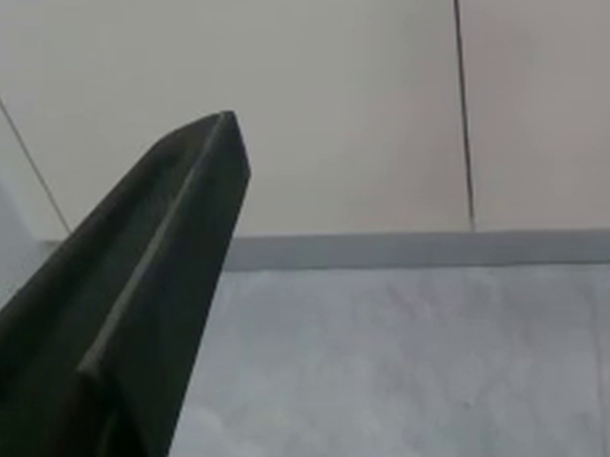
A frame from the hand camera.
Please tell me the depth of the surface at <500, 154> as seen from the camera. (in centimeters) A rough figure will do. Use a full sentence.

The camera sees the surface at <500, 154> at a depth of 81 centimeters.

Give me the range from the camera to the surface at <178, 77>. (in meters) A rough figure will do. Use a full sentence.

The estimated depth of the surface at <178, 77> from the camera is 0.79 meters.

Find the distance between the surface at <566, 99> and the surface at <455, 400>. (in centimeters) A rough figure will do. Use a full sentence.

The direct distance between the surface at <566, 99> and the surface at <455, 400> works out to 34 centimeters.

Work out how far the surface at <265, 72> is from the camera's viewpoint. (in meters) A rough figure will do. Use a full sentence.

The surface at <265, 72> is at a depth of 0.77 meters.

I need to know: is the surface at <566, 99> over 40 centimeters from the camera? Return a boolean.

True

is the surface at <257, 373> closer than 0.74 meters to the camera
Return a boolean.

False

